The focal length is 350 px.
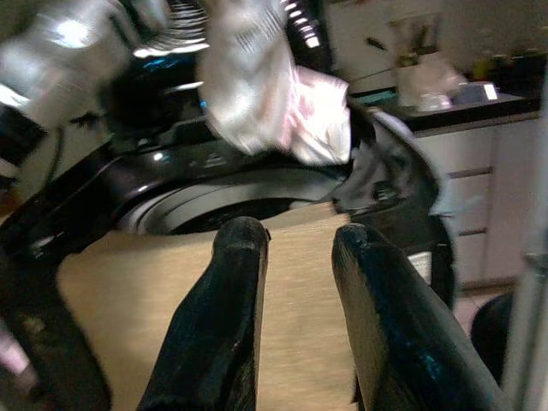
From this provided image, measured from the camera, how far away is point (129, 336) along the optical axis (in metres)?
0.43

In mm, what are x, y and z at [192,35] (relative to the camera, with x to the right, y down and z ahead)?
(-145, -296, 619)

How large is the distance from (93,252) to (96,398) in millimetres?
208

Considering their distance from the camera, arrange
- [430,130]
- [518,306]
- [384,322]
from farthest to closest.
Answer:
1. [430,130]
2. [518,306]
3. [384,322]

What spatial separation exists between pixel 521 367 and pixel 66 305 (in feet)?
1.73

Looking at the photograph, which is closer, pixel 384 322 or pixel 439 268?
pixel 384 322

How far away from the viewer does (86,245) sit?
0.43 m

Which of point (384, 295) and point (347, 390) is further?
point (347, 390)

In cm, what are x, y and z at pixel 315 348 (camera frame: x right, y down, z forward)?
(4.9, 17.3, 40.7)

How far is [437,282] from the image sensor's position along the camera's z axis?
0.40m

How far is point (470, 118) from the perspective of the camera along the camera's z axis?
2.815ft

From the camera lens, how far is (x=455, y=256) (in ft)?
1.31

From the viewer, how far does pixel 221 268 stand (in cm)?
7.2

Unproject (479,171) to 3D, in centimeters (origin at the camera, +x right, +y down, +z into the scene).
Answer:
(53.0, -7.5, 88.9)

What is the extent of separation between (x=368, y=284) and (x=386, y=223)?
0.32 m

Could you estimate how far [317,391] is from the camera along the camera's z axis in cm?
42.8

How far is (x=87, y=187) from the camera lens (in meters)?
0.59

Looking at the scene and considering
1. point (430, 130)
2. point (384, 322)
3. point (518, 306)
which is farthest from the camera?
point (430, 130)

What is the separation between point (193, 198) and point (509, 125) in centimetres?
77.5

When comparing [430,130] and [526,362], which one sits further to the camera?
[430,130]

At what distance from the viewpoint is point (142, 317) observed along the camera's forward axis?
41.9 cm

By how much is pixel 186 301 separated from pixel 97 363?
1.560ft

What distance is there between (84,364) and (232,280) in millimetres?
488
